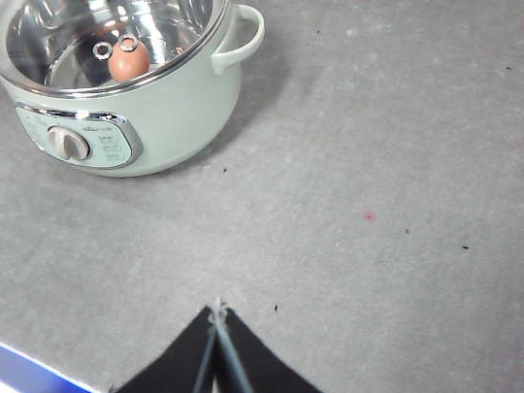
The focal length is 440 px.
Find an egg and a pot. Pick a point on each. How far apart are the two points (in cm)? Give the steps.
Egg: at (129, 63), depth ≈ 43.5 cm
Pot: at (121, 107), depth ≈ 37.6 cm
Offset in the image plane ≈ 6.0 cm
Depth offset = 43.5 - 37.6 = 5.9 cm
Total distance = sqrt(offset in the image plane^2 + depth offset^2) = sqrt(6.0^2 + 5.9^2) = 8.4 cm
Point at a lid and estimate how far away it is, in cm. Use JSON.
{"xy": [97, 44], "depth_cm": 49.2}
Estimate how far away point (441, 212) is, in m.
0.425
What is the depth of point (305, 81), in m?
0.521
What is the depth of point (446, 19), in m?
0.541
